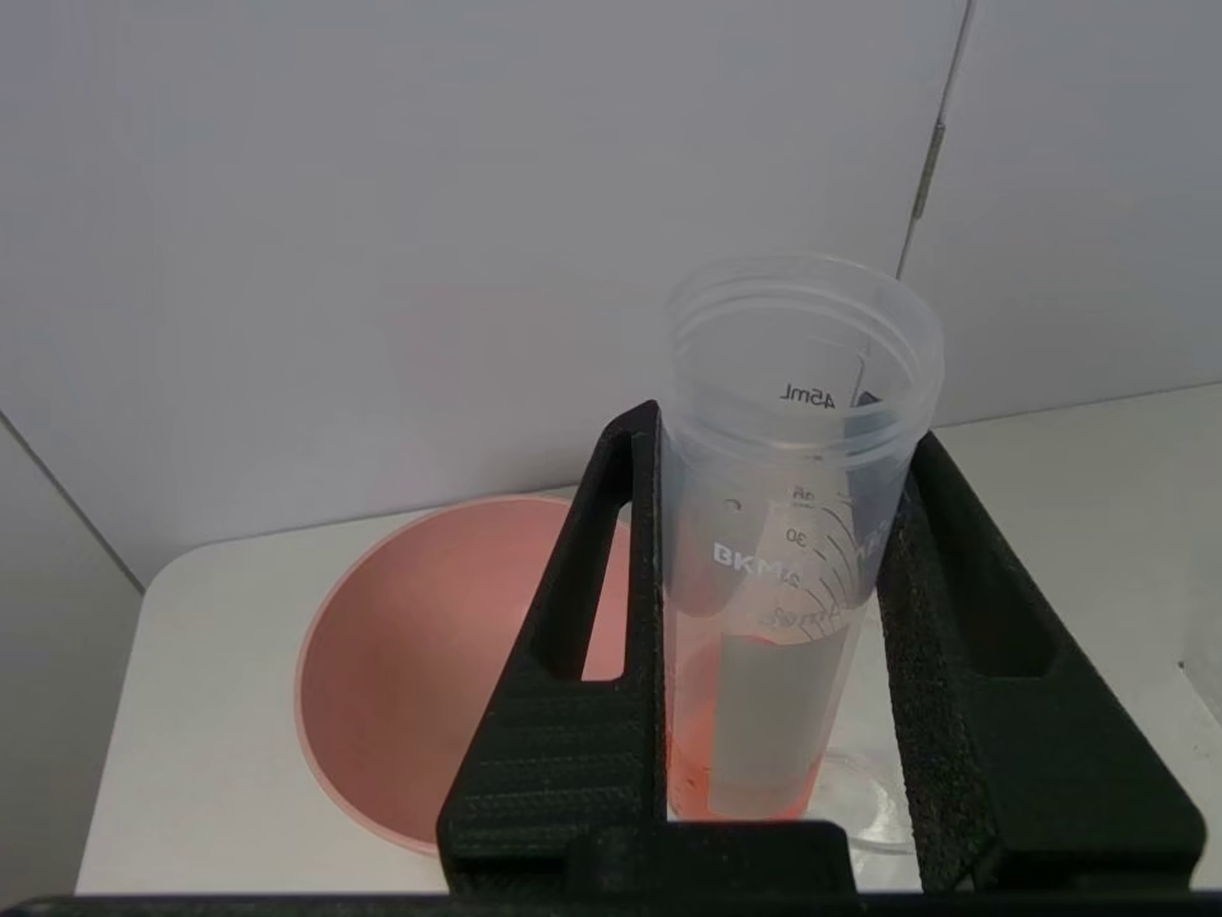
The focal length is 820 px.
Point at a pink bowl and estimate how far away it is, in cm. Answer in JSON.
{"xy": [405, 651], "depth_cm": 35.8}
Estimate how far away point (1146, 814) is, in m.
0.064
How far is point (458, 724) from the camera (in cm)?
36.1
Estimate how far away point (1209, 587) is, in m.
0.436
